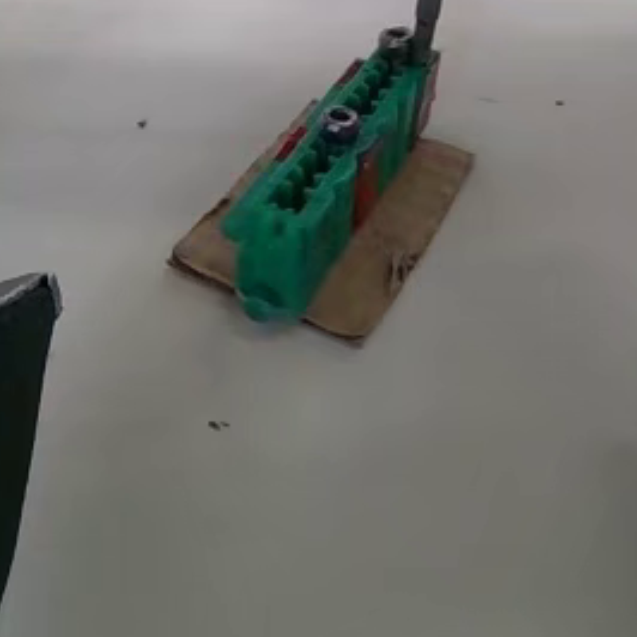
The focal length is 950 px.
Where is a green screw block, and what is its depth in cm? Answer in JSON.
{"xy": [298, 214], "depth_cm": 11.5}
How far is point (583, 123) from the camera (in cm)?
15.1
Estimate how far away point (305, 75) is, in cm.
15.8
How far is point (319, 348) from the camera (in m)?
0.116
